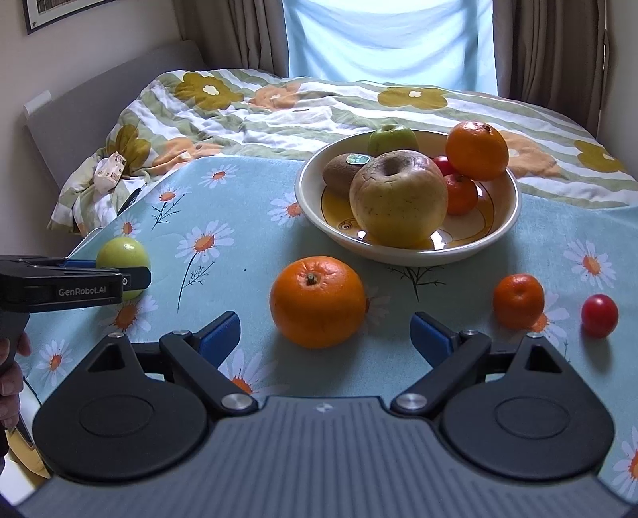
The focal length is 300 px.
To narrow the gap between the small mandarin at 519,301 and the kiwi at 343,170 by nudging only the kiwi at 343,170, which side of the kiwi at 343,170 do you touch, right or left, in the camera's view?
left
The small mandarin at 519,301 should sit in the middle of the final image. Trimming is not allowed, only adding canvas: which side, left or right?
right
